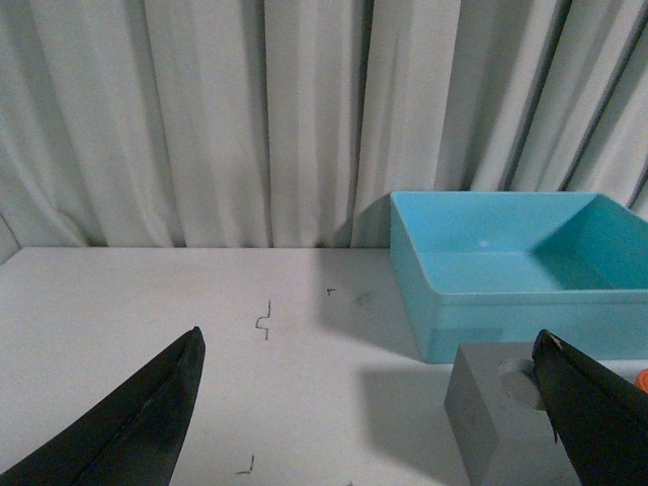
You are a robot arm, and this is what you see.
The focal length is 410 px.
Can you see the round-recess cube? Yes.
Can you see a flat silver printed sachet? No.
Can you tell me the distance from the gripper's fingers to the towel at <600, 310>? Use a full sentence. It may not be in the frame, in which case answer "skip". skip
